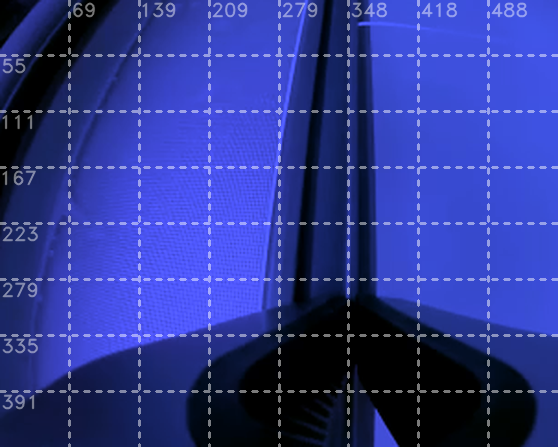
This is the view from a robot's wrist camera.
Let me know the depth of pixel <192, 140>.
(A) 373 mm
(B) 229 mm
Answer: B
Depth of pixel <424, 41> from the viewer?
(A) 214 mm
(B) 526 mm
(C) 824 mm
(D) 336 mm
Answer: A
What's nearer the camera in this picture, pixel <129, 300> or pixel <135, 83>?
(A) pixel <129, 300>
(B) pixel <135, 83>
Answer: A
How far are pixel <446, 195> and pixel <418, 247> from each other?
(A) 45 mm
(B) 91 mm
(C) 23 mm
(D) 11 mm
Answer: A
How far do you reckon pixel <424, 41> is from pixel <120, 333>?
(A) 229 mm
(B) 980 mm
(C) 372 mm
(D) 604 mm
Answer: C
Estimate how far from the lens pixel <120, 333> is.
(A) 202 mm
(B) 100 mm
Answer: A
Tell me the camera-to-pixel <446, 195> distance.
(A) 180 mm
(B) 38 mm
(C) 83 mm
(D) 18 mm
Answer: A
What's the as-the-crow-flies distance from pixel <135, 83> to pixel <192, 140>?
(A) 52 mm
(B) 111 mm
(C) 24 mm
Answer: B
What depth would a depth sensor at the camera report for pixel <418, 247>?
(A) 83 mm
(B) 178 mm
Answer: B
